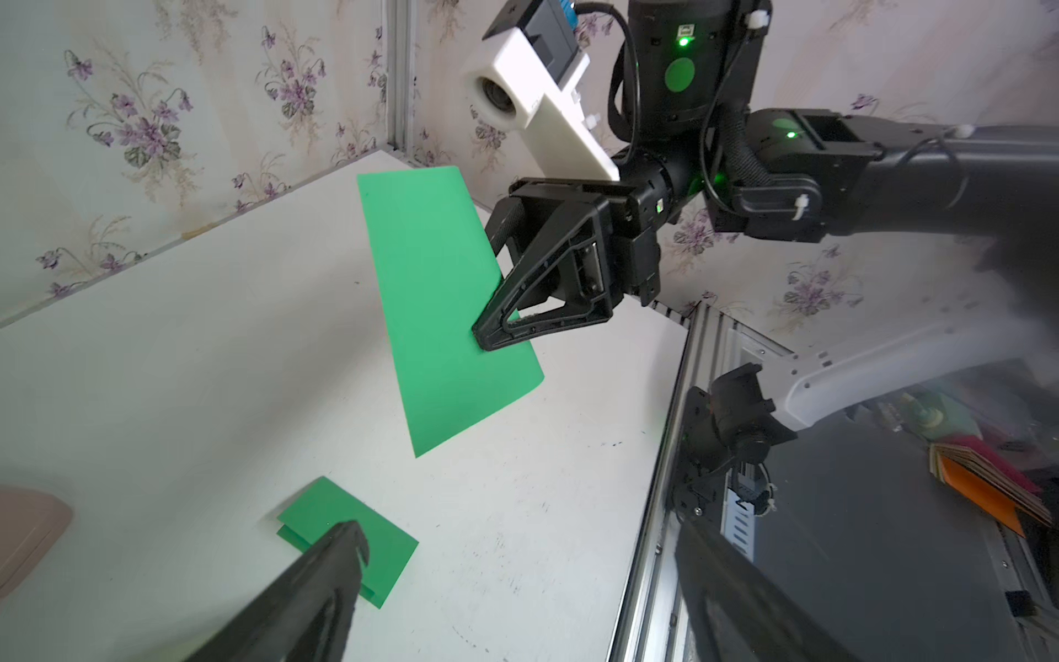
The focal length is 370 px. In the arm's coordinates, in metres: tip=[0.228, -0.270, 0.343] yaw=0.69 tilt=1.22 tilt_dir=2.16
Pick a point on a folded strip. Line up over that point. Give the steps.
Folded strip: pixel (389, 550)
Going straight down, the gripper lands at: (430, 641)
Gap right in the picture ≈ -0.049 m
Gap up in the picture ≈ 0.064 m
Picture right, in the arm's axes = (cos(yaw), sin(yaw)) = (cos(0.69), sin(0.69)) = (0.771, 0.637)
Picture up, in the arm's axes = (-sin(yaw), cos(yaw)) = (-0.637, 0.771)
Move = gap right · picture right + gap up · picture up = -0.049 · (0.771, 0.637) + 0.064 · (-0.637, 0.771) = (-0.079, 0.018) m
Goal = tip + move = (0.228, -0.270) + (-0.079, 0.018) = (0.149, -0.252) m
Length of the move = √((-0.079)² + 0.018²) = 0.081 m
Lined up before moving (within 0.02 m)? 0.081 ≥ 0.02, so no
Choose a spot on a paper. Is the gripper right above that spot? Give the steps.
Paper: pixel (436, 275)
Going straight down, the gripper lands at: (430, 641)
Gap right in the picture ≈ -0.036 m
Gap up in the picture ≈ 0.102 m
Picture right, in the arm's axes = (cos(yaw), sin(yaw)) = (cos(0.69), sin(0.69)) = (0.771, 0.637)
Picture up, in the arm's axes = (-sin(yaw), cos(yaw)) = (-0.637, 0.771)
Move = gap right · picture right + gap up · picture up = -0.036 · (0.771, 0.637) + 0.102 · (-0.637, 0.771) = (-0.093, 0.056) m
Goal = tip + move = (0.228, -0.270) + (-0.093, 0.056) = (0.135, -0.214) m
Length of the move = √((-0.093)² + 0.056²) = 0.109 m
Lined up (within 0.02 m)? 0.109 ≥ 0.02, so no
